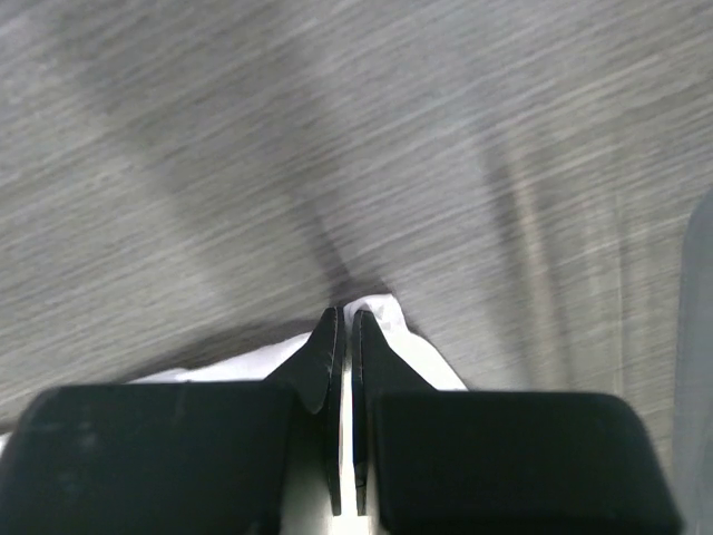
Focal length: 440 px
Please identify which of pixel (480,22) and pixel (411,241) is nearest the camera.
Pixel (480,22), it seems.
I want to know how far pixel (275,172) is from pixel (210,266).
Roughly 39 millimetres in a straight line.
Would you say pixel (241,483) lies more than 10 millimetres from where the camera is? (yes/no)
Yes
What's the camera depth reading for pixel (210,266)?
Close to 140 millimetres.
